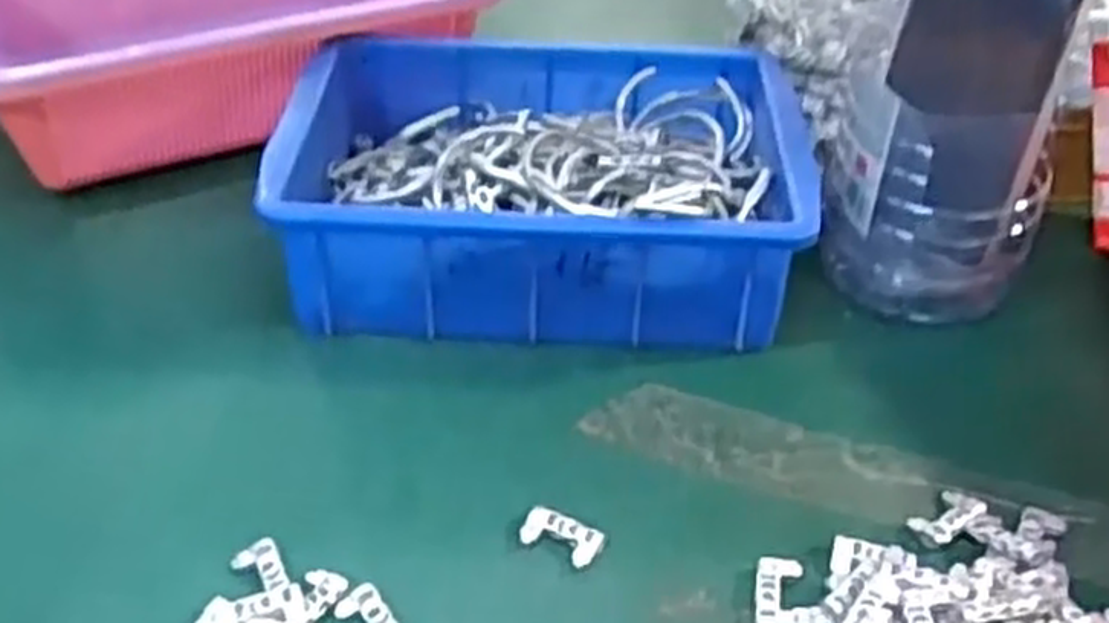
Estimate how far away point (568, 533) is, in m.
0.434
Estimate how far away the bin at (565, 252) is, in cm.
57.1
